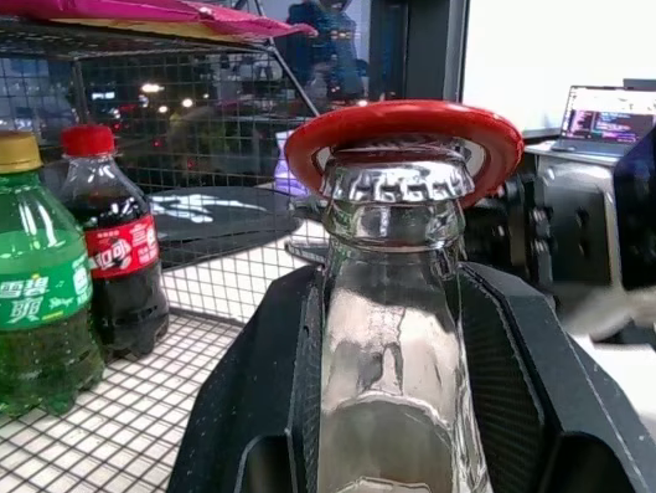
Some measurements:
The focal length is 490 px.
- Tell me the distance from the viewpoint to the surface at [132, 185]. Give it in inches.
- 13.5 inches
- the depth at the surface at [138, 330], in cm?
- 35.4 centimetres
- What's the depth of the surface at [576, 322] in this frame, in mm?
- 165 millimetres
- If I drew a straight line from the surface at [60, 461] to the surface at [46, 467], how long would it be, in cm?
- 0.7 centimetres
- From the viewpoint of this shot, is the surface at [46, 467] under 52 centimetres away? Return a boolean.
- true
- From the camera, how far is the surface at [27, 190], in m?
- 0.270 metres
